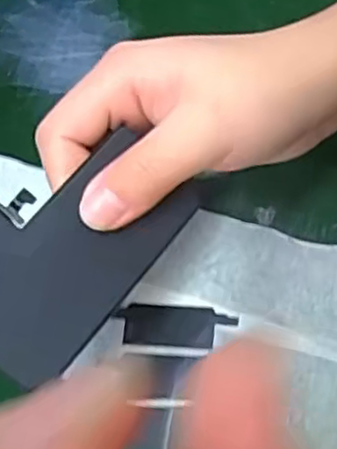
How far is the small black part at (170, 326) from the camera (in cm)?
30.0
